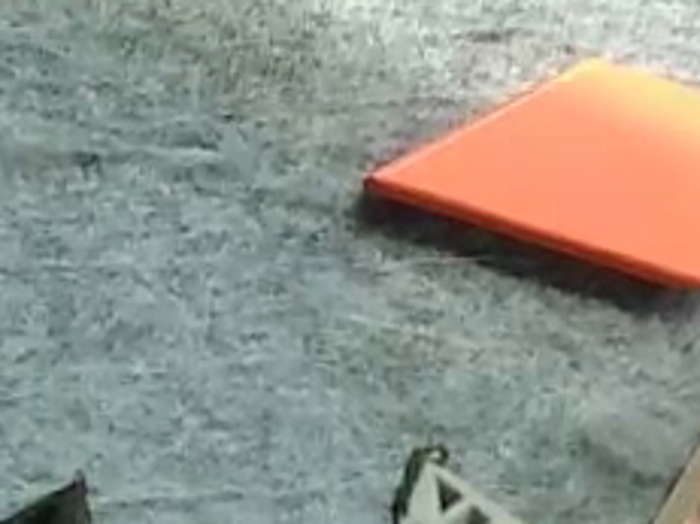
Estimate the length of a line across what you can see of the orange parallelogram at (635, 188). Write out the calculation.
Physical size: about 2.6 cm
Edge pixels: (611, 267), (670, 79)
Size in pixels = sqrt((670 - 611)^2 + (267 - 79)^2) = 197 px
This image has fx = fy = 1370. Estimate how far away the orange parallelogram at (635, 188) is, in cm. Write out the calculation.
Depth = focal length * physical size / size in pixels = 1370 * 2.6 / 197 = 18.1 cm
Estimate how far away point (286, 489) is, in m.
0.19
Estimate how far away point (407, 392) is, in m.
0.19
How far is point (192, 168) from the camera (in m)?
0.19
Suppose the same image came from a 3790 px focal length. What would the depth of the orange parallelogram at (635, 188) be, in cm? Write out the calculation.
Depth = focal length * physical size / size in pixels = 3790 * 2.6 / 197 = 50.0 cm
